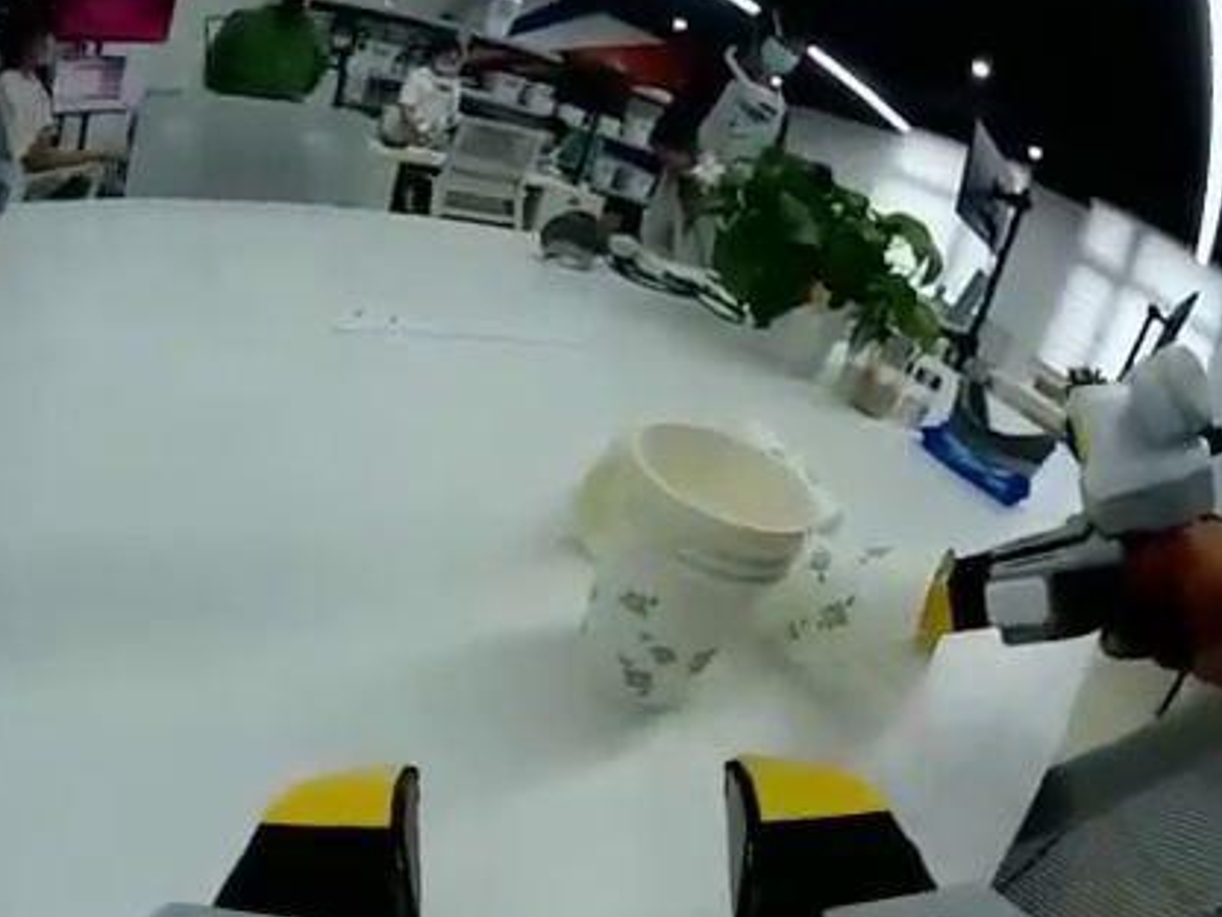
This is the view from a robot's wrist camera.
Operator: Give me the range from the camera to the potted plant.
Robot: 739 mm.
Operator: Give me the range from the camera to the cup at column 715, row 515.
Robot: 195 mm.
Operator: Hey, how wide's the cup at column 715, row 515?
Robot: 59 mm.
